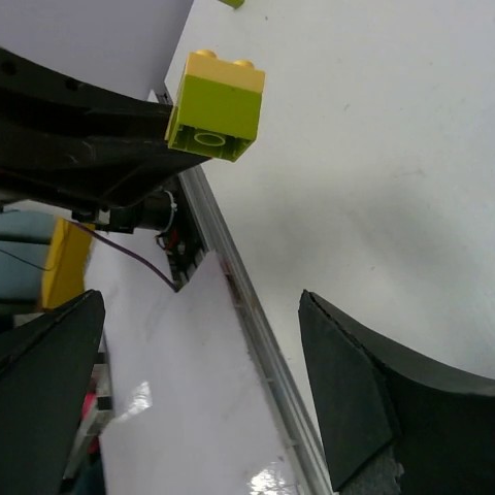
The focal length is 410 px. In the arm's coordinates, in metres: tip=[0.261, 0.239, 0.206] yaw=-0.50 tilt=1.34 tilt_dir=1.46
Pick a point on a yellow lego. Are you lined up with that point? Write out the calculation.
Yellow lego: pixel (215, 118)
Where the gripper would land if lowered vertically: (473, 320)
Offset right in the picture ~ 0.012 m (as if seen from straight overhead; perspective puts the point's pixel left of the landing spot)
Offset up in the picture ~ 0.068 m
Picture right, in the arm's axes = (cos(yaw), sin(yaw)) = (cos(-0.50), sin(-0.50)) = (0.878, -0.479)
Picture up, in the arm's axes = (-sin(yaw), cos(yaw)) = (0.479, 0.878)
Move = offset right * picture right + offset up * picture up = 0.012 * (0.878, -0.479) + 0.068 * (0.479, 0.878) = (0.043, 0.054) m
Goal = tip + move = (0.261, 0.239) + (0.043, 0.054) = (0.304, 0.293) m
Length of the move = sqrt(0.043**2 + 0.054**2) = 0.069 m
Lined up (within 0.02 m)? 0.069 >= 0.02, so no
